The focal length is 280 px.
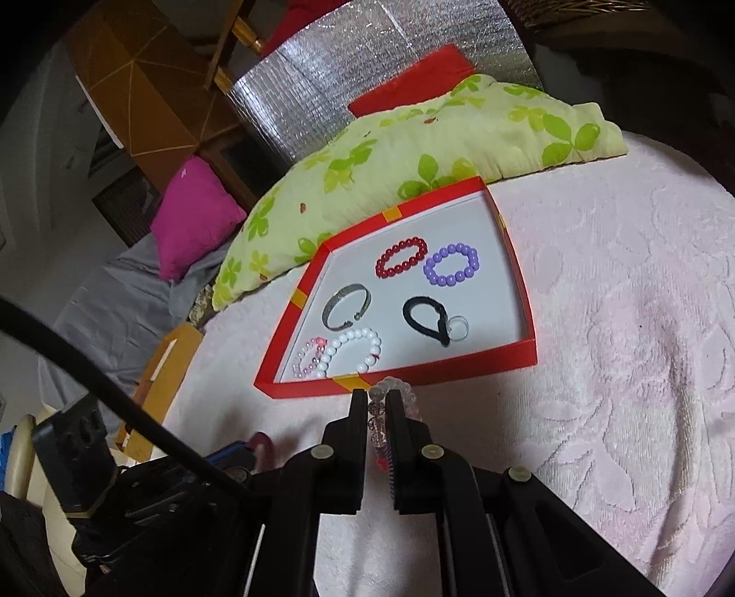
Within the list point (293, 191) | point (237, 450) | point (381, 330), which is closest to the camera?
point (237, 450)

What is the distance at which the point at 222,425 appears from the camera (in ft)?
1.05

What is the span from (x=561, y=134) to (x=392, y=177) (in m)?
0.26

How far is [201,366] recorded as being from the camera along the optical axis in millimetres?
486

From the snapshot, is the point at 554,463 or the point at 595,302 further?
the point at 595,302

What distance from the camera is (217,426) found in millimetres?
324

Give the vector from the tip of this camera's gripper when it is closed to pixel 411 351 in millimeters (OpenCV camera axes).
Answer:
(31, -13, 103)

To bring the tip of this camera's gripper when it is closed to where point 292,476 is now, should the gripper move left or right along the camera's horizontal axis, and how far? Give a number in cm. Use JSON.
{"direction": "left", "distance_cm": 2.4}

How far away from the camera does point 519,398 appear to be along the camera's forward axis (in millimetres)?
160

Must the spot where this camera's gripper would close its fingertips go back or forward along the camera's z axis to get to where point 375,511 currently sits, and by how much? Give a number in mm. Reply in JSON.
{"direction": "forward", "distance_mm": 30}

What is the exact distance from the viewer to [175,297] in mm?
704

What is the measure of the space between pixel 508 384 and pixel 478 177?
0.901 ft

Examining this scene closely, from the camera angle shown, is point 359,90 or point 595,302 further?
point 359,90

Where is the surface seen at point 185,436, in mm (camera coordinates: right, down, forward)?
(-303, 184, 358)

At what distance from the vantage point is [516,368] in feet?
0.57

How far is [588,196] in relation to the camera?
23.4 cm

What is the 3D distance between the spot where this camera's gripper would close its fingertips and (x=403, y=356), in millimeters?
108

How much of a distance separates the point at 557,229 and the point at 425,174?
20.0 cm

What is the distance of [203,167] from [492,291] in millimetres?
1001

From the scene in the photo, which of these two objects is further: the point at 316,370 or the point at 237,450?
the point at 316,370

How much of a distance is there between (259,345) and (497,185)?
42.1 centimetres

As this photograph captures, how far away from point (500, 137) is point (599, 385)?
33.5 centimetres

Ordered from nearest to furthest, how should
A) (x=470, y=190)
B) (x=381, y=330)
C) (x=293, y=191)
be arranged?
(x=381, y=330), (x=470, y=190), (x=293, y=191)

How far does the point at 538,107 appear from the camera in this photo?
0.871ft

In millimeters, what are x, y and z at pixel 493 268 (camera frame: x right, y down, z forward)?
(111, -50, 240)

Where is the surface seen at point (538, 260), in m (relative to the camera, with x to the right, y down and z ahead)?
(0.152, -0.058, 0.223)

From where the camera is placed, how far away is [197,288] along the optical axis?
70.3 centimetres
